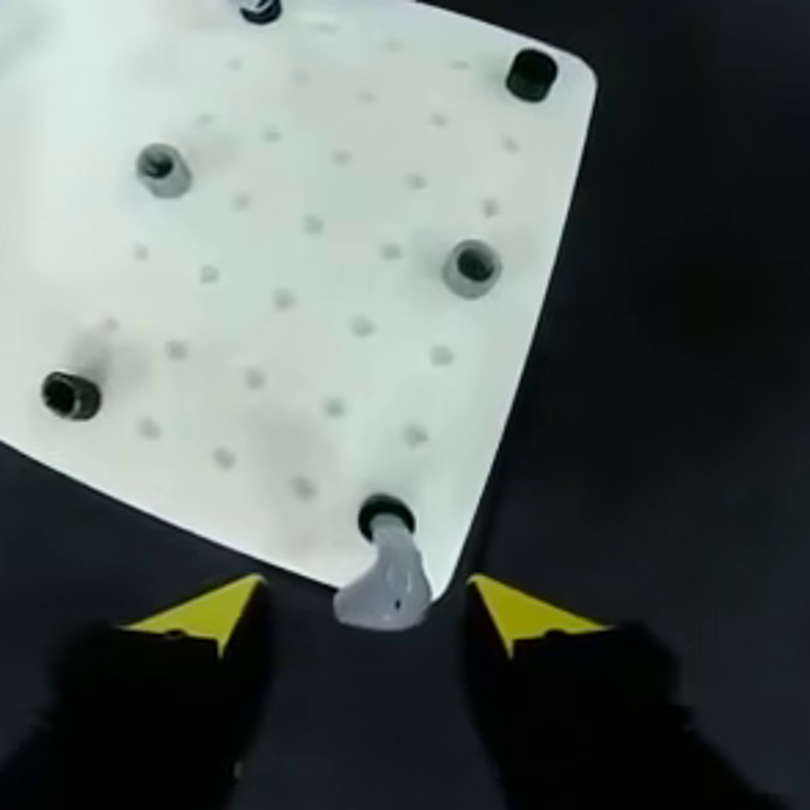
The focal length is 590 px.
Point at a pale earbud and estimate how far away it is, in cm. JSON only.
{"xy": [384, 588], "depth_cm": 10.0}
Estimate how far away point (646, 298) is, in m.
0.148
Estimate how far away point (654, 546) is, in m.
0.142
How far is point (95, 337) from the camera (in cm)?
13.4
